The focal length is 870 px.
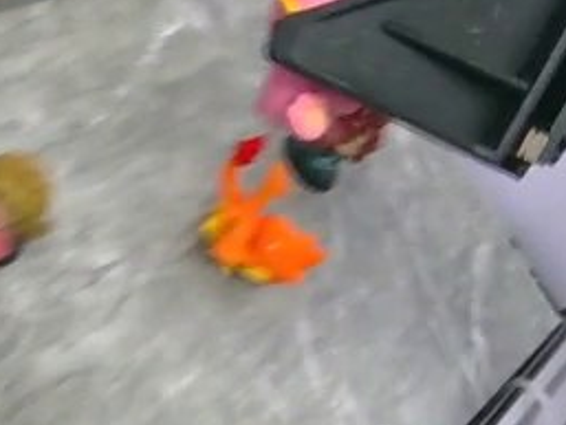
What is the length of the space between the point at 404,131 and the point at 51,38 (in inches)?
11.57

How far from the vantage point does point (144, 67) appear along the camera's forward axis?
538mm

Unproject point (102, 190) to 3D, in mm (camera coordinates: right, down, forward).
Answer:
(-99, -12, 472)

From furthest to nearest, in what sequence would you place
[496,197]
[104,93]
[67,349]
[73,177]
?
[496,197], [104,93], [73,177], [67,349]

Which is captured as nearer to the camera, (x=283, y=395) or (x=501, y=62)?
(x=501, y=62)

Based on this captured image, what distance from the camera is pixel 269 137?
22.98 inches

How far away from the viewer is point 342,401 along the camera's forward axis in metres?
0.515

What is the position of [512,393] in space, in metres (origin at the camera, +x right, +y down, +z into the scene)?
(0.161, 0.129, 0.626)

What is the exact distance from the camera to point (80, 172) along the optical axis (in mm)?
467

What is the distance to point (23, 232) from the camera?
38.9 centimetres

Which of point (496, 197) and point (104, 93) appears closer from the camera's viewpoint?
point (104, 93)

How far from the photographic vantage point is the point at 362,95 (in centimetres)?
29.0

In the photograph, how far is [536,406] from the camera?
0.632 metres

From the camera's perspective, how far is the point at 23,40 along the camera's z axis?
1.594 feet

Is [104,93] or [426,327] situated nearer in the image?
[104,93]

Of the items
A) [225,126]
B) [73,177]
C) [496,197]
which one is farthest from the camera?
[496,197]

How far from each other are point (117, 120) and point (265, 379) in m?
0.172

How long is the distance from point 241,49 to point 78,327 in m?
0.259

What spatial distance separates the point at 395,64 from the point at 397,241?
34.3 centimetres

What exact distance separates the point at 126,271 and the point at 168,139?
101 mm

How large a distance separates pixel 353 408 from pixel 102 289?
175mm

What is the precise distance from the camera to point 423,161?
2.256 ft

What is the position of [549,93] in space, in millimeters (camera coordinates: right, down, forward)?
(81, -36, 289)
